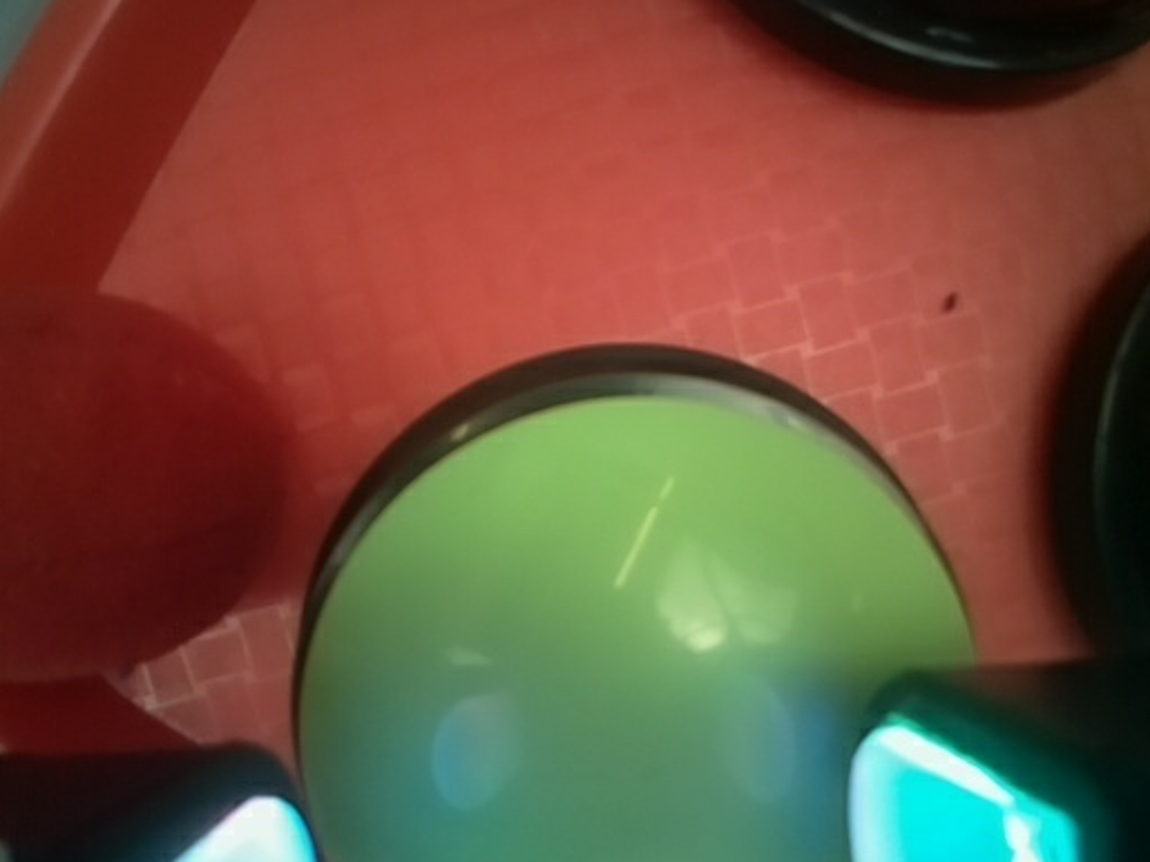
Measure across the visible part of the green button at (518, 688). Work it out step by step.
Actual span: about 5.4 cm
Edges: (316, 627), (846, 788)
Span in pixels = sqrt((846 - 316)^2 + (788 - 627)^2) = 554 px
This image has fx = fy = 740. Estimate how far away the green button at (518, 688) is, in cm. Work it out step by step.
Distance = focal length * actual span / span in pixels = 740 * 5.4 / 554 = 7.2 cm
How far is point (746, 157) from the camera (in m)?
0.100
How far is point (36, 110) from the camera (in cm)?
8.3
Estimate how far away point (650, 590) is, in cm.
6.9
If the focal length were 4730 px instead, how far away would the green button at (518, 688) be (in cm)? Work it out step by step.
Distance = focal length * actual span / span in pixels = 4730 * 5.4 / 554 = 46.1 cm
